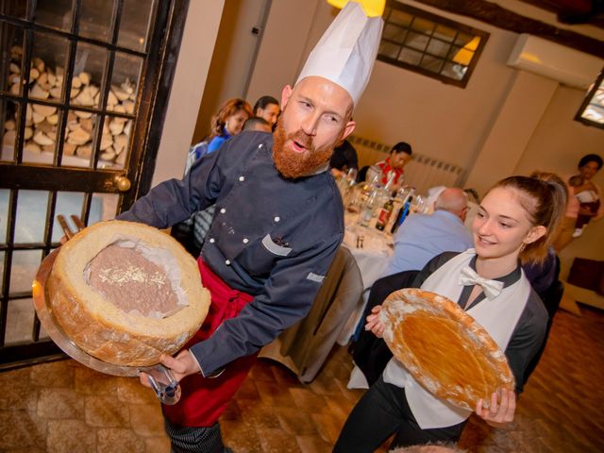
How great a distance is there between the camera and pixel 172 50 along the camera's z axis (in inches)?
82.4

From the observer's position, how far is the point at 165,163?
2.39m

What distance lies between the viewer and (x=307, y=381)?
2.88 meters

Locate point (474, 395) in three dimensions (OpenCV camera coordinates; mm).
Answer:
(622, 611, 1382)

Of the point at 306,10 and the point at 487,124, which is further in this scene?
the point at 487,124

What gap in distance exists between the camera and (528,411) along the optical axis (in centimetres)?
356

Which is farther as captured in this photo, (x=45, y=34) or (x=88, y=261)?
(x=45, y=34)

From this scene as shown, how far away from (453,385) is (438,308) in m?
0.35

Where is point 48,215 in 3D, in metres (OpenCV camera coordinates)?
(-1.37, -0.06, 2.06)

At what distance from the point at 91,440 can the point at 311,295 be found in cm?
156

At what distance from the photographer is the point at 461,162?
305 inches

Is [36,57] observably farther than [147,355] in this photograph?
Yes

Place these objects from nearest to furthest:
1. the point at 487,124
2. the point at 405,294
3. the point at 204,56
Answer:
the point at 405,294, the point at 204,56, the point at 487,124

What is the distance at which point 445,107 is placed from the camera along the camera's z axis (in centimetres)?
726

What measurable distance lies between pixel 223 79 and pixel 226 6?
1.00 m

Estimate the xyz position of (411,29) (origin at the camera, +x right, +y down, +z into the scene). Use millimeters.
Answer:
(1932, -3457, 6727)

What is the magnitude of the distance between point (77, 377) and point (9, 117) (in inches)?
87.7

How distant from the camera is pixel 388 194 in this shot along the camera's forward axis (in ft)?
13.0

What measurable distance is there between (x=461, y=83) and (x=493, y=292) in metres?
6.77

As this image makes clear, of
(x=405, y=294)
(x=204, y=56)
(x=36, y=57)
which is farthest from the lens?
(x=36, y=57)

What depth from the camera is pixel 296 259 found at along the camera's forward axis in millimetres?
1373

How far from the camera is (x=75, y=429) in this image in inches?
79.9

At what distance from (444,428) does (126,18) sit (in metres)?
3.49
